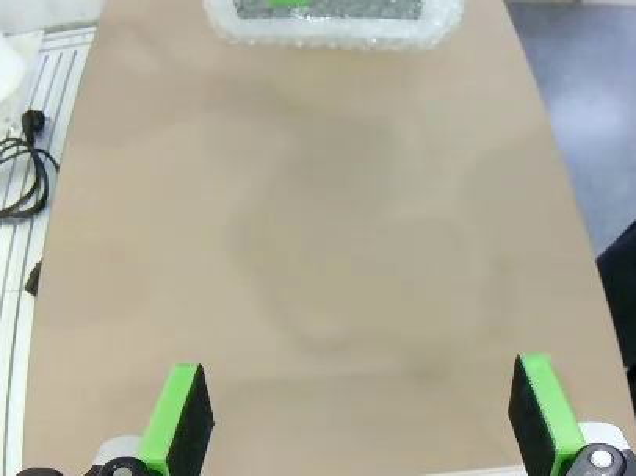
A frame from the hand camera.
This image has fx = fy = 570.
shallower of the surface at (3, 389) and the surface at (511, 246):
The surface at (511, 246).
shallower of the surface at (148, 301) and the surface at (630, 157):
The surface at (148, 301).
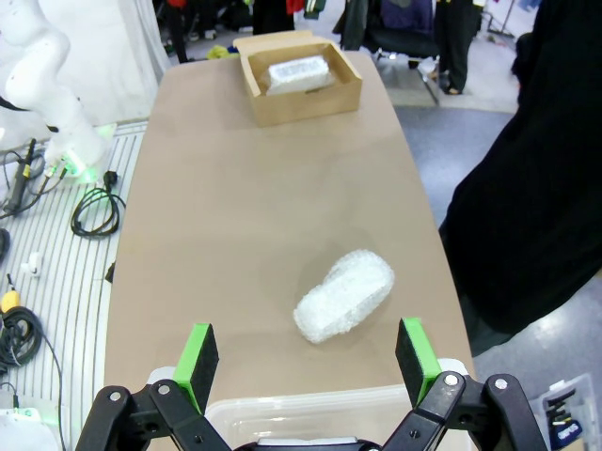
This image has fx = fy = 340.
shallower of the surface at (162, 66) and the surface at (50, 424):
The surface at (50, 424).
shallower of the surface at (97, 137) and the surface at (476, 57):
The surface at (97, 137).
